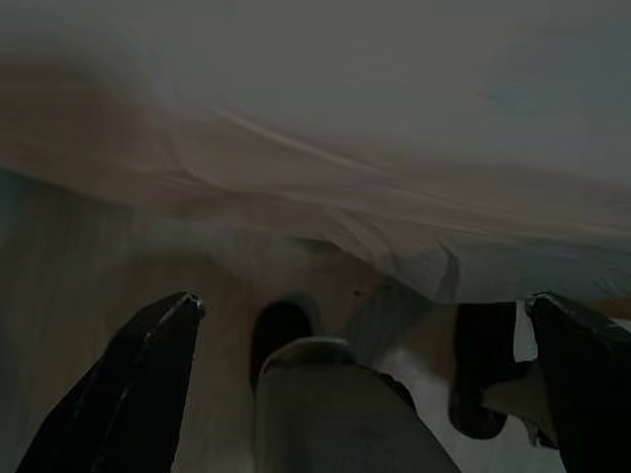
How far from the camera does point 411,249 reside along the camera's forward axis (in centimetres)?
27.0

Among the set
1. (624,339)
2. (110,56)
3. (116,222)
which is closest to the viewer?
(624,339)

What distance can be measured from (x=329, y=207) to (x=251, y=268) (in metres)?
0.370

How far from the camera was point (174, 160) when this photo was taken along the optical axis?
8.21 inches

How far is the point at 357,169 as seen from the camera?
191mm

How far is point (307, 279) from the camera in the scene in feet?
1.962

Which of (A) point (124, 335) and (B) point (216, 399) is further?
(B) point (216, 399)

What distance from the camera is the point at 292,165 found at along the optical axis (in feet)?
0.640

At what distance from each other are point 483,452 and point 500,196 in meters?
0.509

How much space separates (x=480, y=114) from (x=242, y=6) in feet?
0.273

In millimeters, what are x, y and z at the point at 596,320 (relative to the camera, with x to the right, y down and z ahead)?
(48, 14, 93)

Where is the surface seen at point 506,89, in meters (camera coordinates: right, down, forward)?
(0.062, -0.048, 0.180)

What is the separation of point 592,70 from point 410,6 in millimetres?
64

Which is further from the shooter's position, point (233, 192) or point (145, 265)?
point (145, 265)

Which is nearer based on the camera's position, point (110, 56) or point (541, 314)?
point (541, 314)

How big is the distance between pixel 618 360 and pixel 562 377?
0.017 m

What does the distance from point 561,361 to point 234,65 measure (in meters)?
0.130

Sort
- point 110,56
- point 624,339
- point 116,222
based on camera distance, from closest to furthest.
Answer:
point 624,339 → point 110,56 → point 116,222

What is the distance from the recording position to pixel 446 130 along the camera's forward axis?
18.0 centimetres

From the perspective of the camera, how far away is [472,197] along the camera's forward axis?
201 millimetres

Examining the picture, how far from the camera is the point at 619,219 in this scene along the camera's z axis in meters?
0.201

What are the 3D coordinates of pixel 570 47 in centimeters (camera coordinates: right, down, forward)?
(8.4, -6.2, 18.1)

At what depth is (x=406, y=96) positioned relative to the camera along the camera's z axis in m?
0.178
